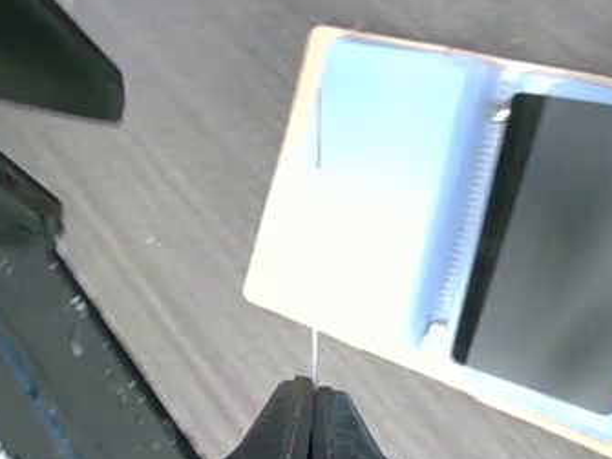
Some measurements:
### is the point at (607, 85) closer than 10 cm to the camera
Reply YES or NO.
NO

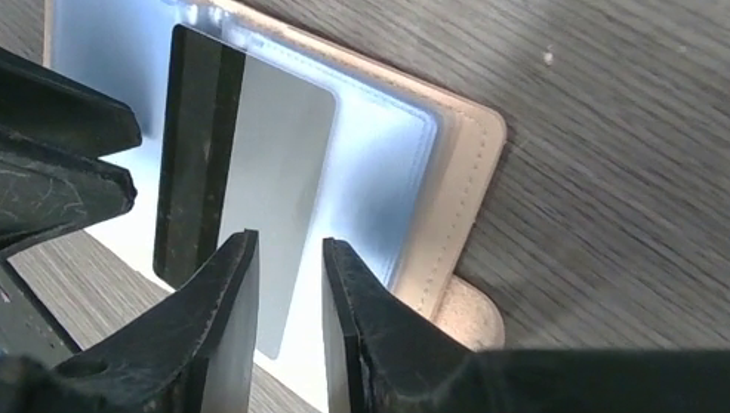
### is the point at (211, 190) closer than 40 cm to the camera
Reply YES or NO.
YES

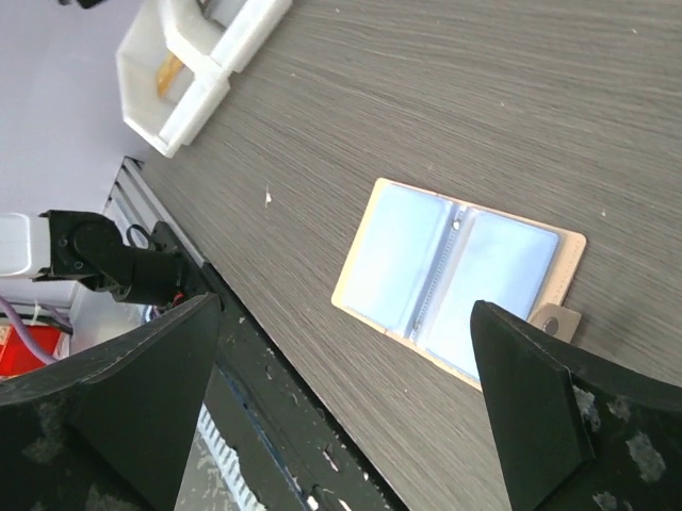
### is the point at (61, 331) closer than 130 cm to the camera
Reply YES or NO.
YES

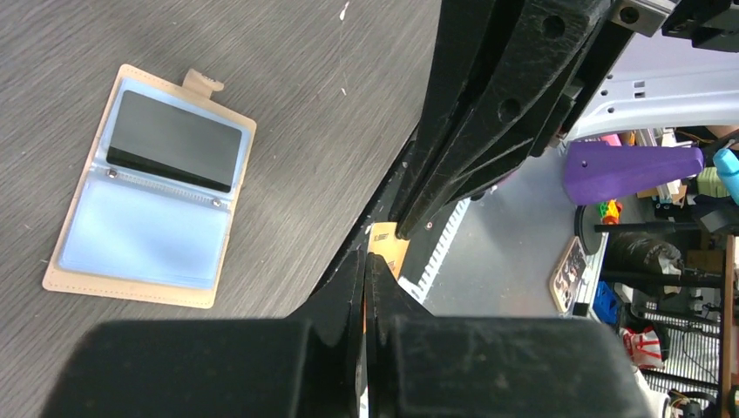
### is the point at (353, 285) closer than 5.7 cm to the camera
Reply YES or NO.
NO

